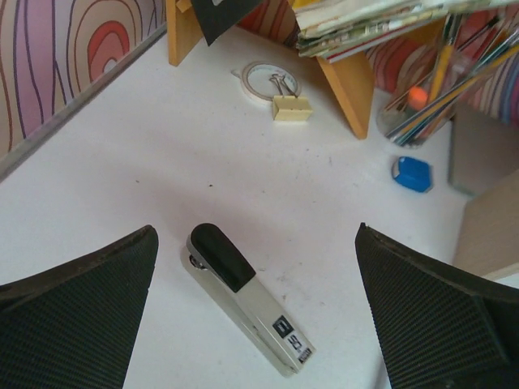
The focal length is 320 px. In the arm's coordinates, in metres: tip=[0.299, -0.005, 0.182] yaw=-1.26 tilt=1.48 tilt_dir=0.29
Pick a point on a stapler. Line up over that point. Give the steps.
Stapler: at (215, 263)
Where the gripper would land: (213, 318)
Error right in the picture ~ -0.007 m
Error up in the picture ~ 0.031 m
Picture right, in the arm's axes = (cos(yaw), sin(yaw)) = (cos(-1.26), sin(-1.26)) = (0.306, -0.952)
Picture up, in the arm's axes = (-sin(yaw), cos(yaw)) = (0.952, 0.306)
Move = error right * picture right + error up * picture up = -0.007 * (0.306, -0.952) + 0.031 * (0.952, 0.306) = (0.027, 0.016) m
Goal = tip + move = (0.299, -0.005) + (0.027, 0.016) = (0.326, 0.011) m
Distance to move = sqrt(0.027**2 + 0.016**2) = 0.031 m
Lined up before the move (within 0.02 m)? 0.031 >= 0.02, so no
